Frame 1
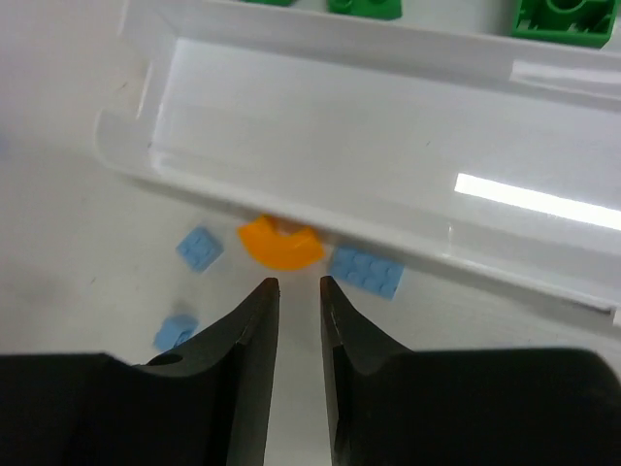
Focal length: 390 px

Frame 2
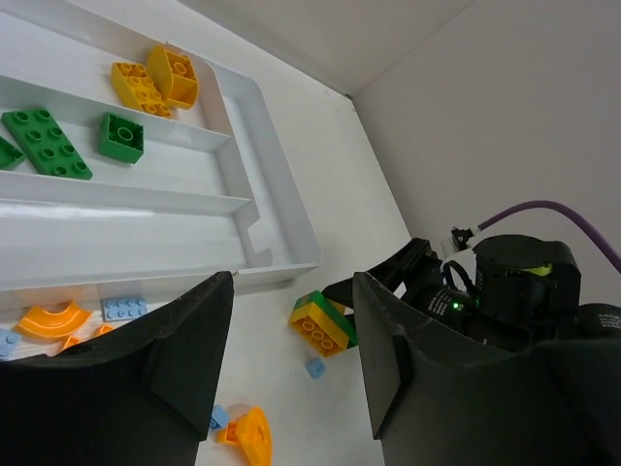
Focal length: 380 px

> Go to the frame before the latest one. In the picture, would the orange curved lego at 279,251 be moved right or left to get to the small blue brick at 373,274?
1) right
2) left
1
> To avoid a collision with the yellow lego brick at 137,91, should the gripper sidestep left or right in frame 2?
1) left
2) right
2
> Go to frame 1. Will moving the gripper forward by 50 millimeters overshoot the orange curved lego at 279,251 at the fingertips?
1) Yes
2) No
1
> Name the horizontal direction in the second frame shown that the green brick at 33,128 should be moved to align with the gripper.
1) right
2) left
1
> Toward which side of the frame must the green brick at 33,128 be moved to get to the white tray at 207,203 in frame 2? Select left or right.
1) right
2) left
1
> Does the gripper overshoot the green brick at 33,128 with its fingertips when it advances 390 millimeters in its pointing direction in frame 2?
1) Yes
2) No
1
